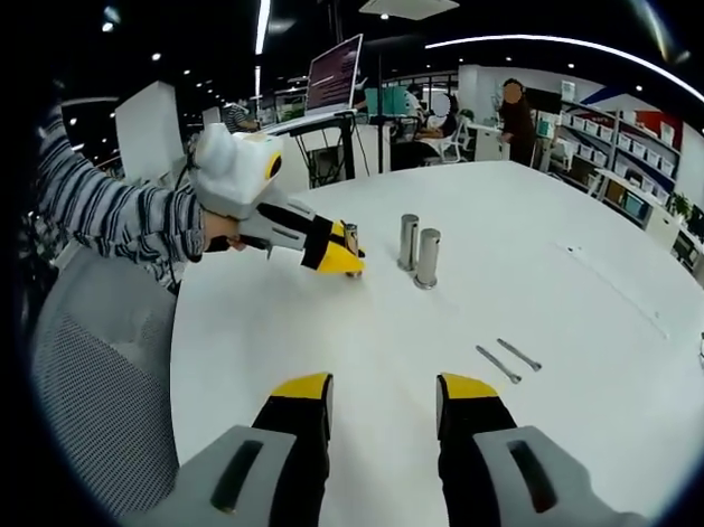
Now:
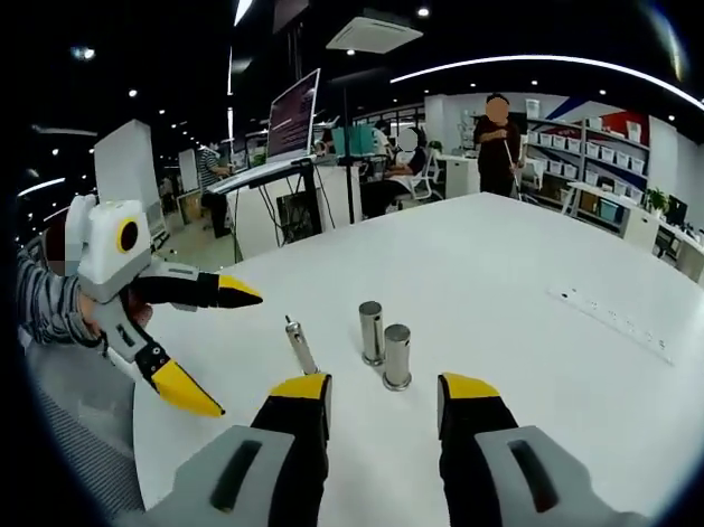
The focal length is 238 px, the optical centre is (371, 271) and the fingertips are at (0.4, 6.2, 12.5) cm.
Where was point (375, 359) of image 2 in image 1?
[408, 266]
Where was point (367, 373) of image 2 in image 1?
[401, 276]
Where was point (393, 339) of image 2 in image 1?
[427, 236]
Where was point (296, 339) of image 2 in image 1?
[349, 237]
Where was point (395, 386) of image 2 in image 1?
[424, 285]
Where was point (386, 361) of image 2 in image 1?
[418, 265]
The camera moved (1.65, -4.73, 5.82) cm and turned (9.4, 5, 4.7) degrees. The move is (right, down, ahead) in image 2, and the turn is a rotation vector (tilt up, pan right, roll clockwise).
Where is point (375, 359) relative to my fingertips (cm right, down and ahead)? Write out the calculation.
Same point in image 1: (408, 266)
Lens distortion: too large to triangulate
Estimated depth ≈ 21.8 cm
Right of the camera ≈ 0.4 cm
Down from the camera ≈ 8.5 cm
Offset = (right, down, depth) − fingertips = (0.4, 8.5, 21.8) − (0.4, 6.2, 12.5) = (0.0, 2.3, 9.3) cm
Is that point where the fingertips would close? no
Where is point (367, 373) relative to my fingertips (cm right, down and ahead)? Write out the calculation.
Same point in image 1: (401, 276)
Lens distortion: too large to triangulate
Estimated depth ≈ 21.1 cm
Right of the camera ≈ -0.3 cm
Down from the camera ≈ 9.6 cm
Offset = (right, down, depth) − fingertips = (-0.3, 9.6, 21.1) − (0.4, 6.2, 12.5) = (-0.7, 3.4, 8.6) cm
Is that point where the fingertips would close? no
